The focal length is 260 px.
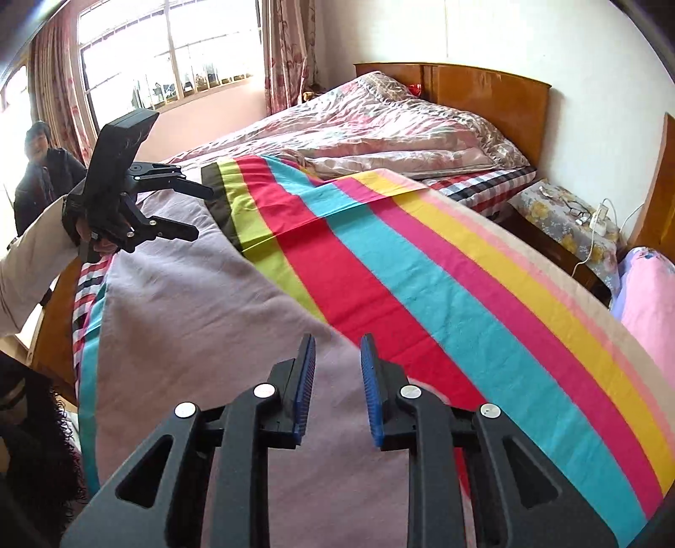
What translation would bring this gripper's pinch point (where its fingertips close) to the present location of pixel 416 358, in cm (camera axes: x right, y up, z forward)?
(6.0, -2.7, 6.5)

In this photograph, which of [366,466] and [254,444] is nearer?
[254,444]

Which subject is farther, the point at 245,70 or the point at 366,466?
the point at 245,70

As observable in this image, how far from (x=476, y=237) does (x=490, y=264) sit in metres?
0.049

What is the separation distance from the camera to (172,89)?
4.652 ft

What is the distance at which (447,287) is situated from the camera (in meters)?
0.241

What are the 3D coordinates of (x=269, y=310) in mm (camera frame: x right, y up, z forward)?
(-60, -27, 218)

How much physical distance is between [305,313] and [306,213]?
0.191 m

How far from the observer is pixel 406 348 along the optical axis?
20.1cm

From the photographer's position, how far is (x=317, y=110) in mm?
1398

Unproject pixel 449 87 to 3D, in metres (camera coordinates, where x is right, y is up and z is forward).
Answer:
(0.636, 1.115, 1.104)

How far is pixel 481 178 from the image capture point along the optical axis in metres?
0.842

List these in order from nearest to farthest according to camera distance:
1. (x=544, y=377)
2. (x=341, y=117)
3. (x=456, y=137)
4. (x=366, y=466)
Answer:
(x=366, y=466) → (x=544, y=377) → (x=456, y=137) → (x=341, y=117)

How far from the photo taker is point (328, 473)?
13.0 centimetres

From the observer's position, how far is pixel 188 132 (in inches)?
64.25

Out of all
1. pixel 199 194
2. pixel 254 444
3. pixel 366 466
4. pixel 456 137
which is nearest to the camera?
pixel 254 444

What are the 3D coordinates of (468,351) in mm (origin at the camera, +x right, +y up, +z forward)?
(107, -60, 191)

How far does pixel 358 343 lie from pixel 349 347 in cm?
2.2

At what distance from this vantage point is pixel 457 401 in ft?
0.536

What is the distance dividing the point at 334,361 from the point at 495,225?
0.282 m

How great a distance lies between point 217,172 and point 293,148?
2.172 ft

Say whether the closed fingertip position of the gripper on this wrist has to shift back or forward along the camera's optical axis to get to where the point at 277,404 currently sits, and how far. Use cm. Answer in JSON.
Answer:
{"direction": "back", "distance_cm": 5.6}

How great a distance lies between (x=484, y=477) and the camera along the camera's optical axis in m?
0.045

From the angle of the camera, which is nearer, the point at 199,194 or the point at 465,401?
the point at 465,401

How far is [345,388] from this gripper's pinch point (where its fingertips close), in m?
0.049

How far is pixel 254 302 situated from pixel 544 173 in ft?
4.748

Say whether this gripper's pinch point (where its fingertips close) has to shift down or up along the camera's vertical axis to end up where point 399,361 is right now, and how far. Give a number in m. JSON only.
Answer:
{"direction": "down", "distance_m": 0.028}
